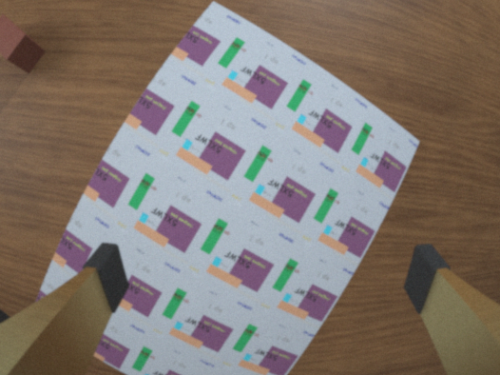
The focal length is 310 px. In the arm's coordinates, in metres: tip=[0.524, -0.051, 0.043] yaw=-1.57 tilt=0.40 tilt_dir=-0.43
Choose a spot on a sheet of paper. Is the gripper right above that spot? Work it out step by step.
Sheet of paper: at (233, 209)
Going straight down, the gripper lands at: (238, 225)
Offset right in the image: about -0.004 m
Offset up in the image: about 0.011 m
Image right, in the arm's axes = (cos(yaw), sin(yaw)) = (cos(-1.57), sin(-1.57)) = (0.001, -1.000)
Image up, in the arm's axes = (-sin(yaw), cos(yaw)) = (1.000, 0.001)
Move = offset right * image right + offset up * image up = -0.004 * (0.001, -1.000) + 0.011 * (1.000, 0.001) = (0.011, 0.004) m
Goal = tip + move = (0.524, -0.051) + (0.011, 0.004) = (0.535, -0.047) m
Distance to move = sqrt(0.011^2 + 0.004^2) = 0.012 m
Lined up (within 0.02 m)? 0.012 < 0.02, so yes
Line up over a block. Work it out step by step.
Block: at (14, 44)
Going straight down, the gripper lands at: (238, 225)
Offset right in the image: about -0.172 m
Offset up in the image: about 0.125 m
Image right, in the arm's axes = (cos(yaw), sin(yaw)) = (cos(-1.57), sin(-1.57)) = (0.001, -1.000)
Image up, in the arm's axes = (-sin(yaw), cos(yaw)) = (1.000, 0.001)
Move = offset right * image right + offset up * image up = -0.172 * (0.001, -1.000) + 0.125 * (1.000, 0.001) = (0.125, 0.172) m
Goal = tip + move = (0.524, -0.051) + (0.125, 0.172) = (0.649, 0.121) m
Distance to move = sqrt(0.125^2 + 0.172^2) = 0.213 m
Lined up to begin with (within 0.02 m)? 0.213 >= 0.02, so no
